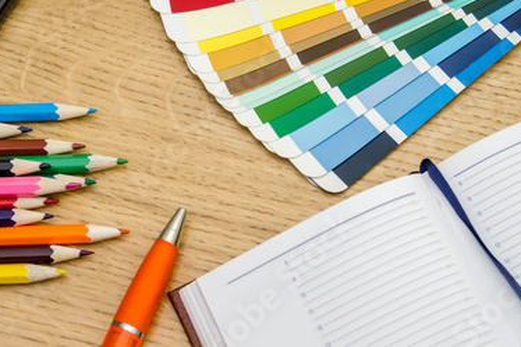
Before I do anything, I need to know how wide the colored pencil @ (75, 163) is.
Measured across, the colored pencil @ (75, 163) comes to 0.008 meters.
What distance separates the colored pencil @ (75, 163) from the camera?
The colored pencil @ (75, 163) sits 0.324 meters from the camera.
